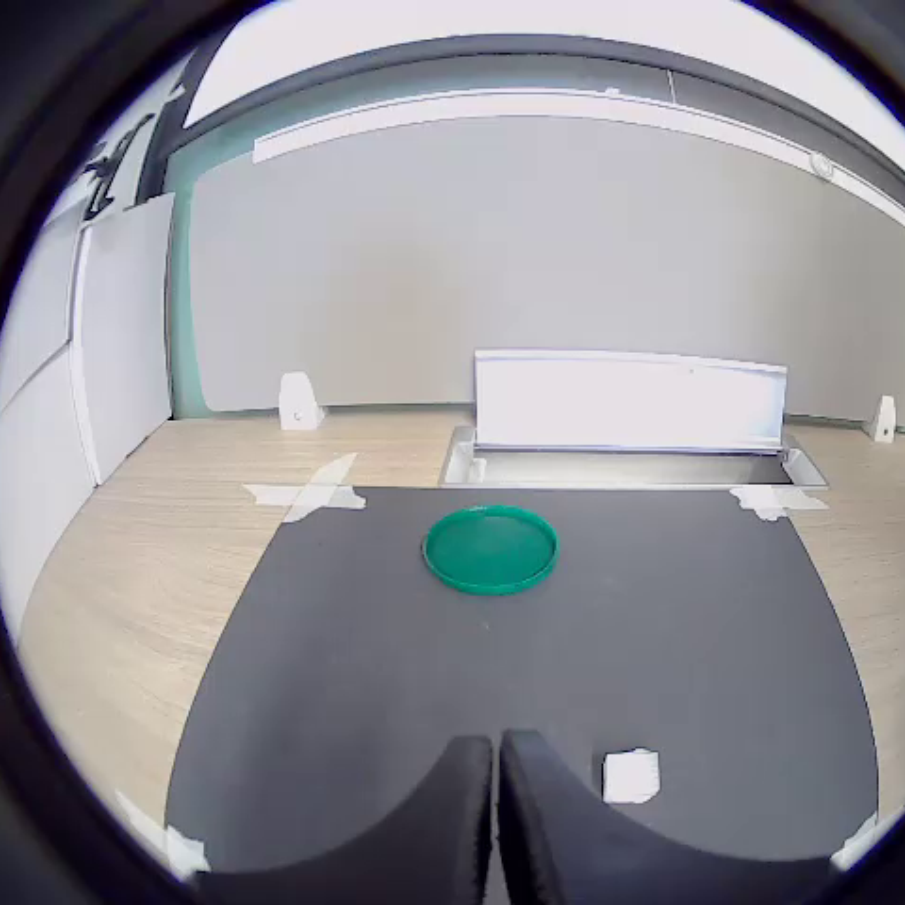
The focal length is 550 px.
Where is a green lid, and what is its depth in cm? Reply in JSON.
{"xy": [491, 545], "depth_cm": 35.0}
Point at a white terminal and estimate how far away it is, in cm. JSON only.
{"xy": [630, 772], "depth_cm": 18.9}
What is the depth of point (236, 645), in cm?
25.9
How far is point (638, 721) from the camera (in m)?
0.22
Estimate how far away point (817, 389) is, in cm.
48.7
